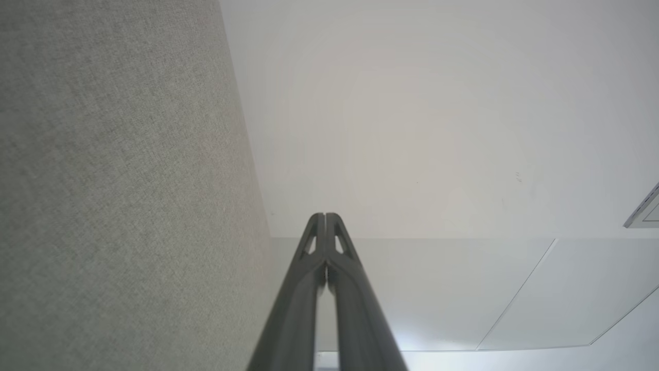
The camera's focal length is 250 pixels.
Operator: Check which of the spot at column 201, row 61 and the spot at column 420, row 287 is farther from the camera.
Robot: The spot at column 420, row 287
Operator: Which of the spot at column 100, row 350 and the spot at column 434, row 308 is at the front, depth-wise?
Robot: The spot at column 100, row 350
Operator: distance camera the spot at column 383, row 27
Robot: Approximately 489 mm
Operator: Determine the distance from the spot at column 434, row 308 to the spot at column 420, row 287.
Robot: Approximately 162 mm
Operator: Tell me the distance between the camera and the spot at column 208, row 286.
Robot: Approximately 257 mm
